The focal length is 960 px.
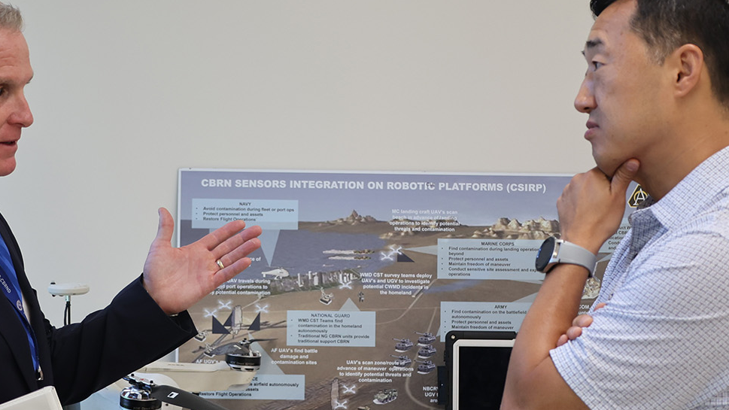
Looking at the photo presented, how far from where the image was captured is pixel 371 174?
2.58 m

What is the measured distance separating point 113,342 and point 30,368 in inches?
9.8

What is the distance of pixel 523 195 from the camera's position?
2.62 metres

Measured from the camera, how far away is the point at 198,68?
256 cm

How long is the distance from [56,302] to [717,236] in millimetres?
1799

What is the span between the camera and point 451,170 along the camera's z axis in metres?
2.63

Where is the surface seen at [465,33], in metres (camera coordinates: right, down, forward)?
(0.26, -0.45, 2.63)

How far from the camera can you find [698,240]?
123 centimetres

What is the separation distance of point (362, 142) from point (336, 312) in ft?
1.51

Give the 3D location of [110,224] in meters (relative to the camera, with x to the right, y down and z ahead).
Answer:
(-0.68, 0.05, 2.53)

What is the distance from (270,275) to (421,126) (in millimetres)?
569

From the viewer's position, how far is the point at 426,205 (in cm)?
260

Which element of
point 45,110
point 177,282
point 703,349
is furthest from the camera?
point 45,110

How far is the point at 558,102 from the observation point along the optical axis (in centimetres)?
265

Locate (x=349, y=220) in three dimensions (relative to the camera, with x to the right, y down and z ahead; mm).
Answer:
(-43, 44, 2579)

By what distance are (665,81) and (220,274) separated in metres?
0.74

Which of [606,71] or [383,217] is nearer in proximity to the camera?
[606,71]

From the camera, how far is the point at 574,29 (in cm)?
265

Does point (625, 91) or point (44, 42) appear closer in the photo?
point (625, 91)

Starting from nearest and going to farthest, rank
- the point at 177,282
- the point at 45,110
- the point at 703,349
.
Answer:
the point at 703,349, the point at 177,282, the point at 45,110

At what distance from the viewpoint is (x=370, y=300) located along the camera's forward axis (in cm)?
256

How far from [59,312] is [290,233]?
65cm
